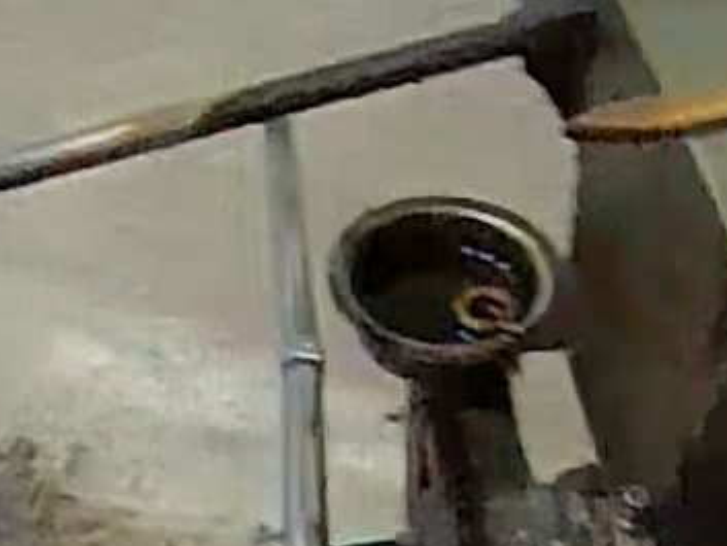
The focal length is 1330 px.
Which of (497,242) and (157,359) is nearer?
(497,242)

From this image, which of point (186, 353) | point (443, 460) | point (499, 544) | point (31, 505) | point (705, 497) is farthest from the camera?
point (186, 353)

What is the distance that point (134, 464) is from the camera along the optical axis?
1.690 m

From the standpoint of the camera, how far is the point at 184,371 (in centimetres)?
177.7

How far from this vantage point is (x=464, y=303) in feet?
2.524

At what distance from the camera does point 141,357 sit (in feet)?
5.917

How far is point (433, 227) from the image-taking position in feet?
2.666

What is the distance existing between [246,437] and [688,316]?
124.8 centimetres

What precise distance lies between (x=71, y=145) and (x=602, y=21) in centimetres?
25.4

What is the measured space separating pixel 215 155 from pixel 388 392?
0.889 m

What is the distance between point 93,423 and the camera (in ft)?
5.829

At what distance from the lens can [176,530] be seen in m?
1.610

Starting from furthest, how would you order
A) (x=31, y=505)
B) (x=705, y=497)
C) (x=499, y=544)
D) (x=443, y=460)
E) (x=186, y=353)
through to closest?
(x=186, y=353) > (x=31, y=505) > (x=443, y=460) > (x=499, y=544) > (x=705, y=497)

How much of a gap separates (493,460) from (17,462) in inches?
41.54

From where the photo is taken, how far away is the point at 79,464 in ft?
5.564

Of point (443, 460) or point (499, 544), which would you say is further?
point (443, 460)

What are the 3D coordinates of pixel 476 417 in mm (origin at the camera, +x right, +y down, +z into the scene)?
(66, 84, 767)

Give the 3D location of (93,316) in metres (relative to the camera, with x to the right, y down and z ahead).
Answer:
(-0.367, 0.059, 1.841)

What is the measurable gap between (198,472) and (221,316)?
0.705 feet

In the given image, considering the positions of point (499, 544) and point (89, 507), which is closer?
point (499, 544)

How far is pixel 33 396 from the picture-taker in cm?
179.1

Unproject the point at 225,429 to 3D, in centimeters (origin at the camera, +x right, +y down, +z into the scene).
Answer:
(-17.4, 19.8, 168.8)

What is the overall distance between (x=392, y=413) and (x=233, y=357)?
992 mm
